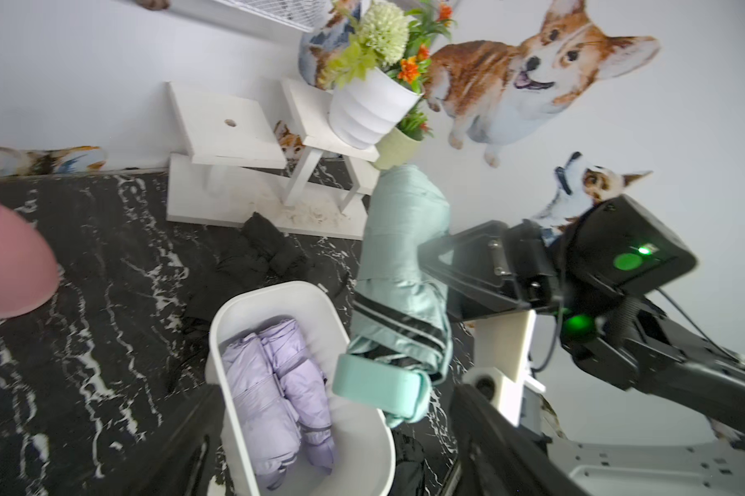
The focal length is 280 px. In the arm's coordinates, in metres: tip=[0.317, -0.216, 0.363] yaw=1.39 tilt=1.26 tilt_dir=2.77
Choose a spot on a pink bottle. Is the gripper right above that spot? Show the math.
Pink bottle: pixel (20, 283)
Spot straight below the gripper: (192, 478)
Offset right in the picture ≈ -0.226 m
Offset up in the picture ≈ 0.142 m
Picture right, in the arm's axes = (cos(yaw), sin(yaw)) = (cos(1.39), sin(1.39)) = (0.180, 0.984)
Picture up, in the arm's axes = (-sin(yaw), cos(yaw)) = (-0.984, 0.180)
Move = offset right × picture right + offset up × picture up = -0.226 × (0.180, 0.984) + 0.142 × (-0.984, 0.180) = (-0.180, -0.197) m
Goal = tip + move = (0.317, -0.216) + (-0.180, -0.197) = (0.137, -0.413) m
Length of the move = √((-0.180)² + (-0.197)²) = 0.267 m
Lined up (within 0.02 m)? 0.267 ≥ 0.02, so no
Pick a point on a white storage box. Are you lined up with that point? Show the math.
White storage box: pixel (362, 472)
Spot straight below the gripper: (192, 478)
Offset right in the picture ≈ 0.175 m
Offset up in the picture ≈ 0.005 m
Picture right, in the arm's axes = (cos(yaw), sin(yaw)) = (cos(1.39), sin(1.39)) = (0.180, 0.984)
Picture up, in the arm's axes = (-sin(yaw), cos(yaw)) = (-0.984, 0.180)
Move = offset right × picture right + offset up × picture up = 0.175 × (0.180, 0.984) + 0.005 × (-0.984, 0.180) = (0.027, 0.173) m
Goal = tip + move = (0.317, -0.216) + (0.027, 0.173) = (0.344, -0.043) m
Length of the move = √(0.027² + 0.173²) = 0.175 m
Lined up (within 0.02 m)? 0.175 ≥ 0.02, so no
